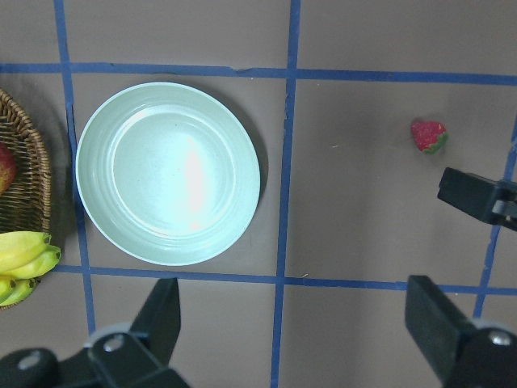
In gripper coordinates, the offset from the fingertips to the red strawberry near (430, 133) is 14 cm to the right, 5 cm up and 23 cm forward.
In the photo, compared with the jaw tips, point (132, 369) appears lower.
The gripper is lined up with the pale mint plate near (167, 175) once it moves 12 cm to the left and 0 cm up.
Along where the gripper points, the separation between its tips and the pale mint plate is 26 cm.
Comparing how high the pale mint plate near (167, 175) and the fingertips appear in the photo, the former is higher.
